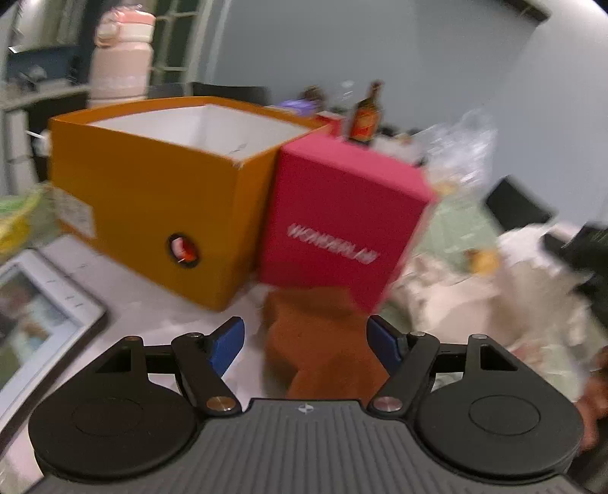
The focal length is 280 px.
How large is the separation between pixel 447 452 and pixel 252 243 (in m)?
0.194

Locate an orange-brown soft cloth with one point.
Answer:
(322, 342)

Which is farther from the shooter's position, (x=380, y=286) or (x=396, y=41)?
(x=396, y=41)

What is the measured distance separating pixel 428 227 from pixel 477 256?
157mm

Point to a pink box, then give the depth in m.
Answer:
(342, 223), 0.197 m

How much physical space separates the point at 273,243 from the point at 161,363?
14.4 centimetres

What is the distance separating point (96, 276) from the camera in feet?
0.636

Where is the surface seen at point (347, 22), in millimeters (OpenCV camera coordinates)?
(163, -892, 826)

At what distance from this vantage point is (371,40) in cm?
84.0

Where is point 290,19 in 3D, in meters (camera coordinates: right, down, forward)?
(-0.064, -0.954, 0.872)

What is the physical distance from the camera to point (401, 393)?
0.064 m

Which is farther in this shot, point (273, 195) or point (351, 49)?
point (351, 49)

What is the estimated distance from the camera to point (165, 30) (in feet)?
3.647

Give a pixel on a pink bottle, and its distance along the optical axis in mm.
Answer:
(121,57), 204 mm

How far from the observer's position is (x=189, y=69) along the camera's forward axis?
1.072 metres

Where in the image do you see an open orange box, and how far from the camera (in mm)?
(163, 189), 153 mm

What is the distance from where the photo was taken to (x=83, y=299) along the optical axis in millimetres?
160

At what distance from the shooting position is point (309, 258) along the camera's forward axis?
21.9 cm

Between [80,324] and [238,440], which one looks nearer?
[238,440]

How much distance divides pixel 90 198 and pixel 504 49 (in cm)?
129.6

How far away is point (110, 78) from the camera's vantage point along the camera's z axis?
21.3 cm
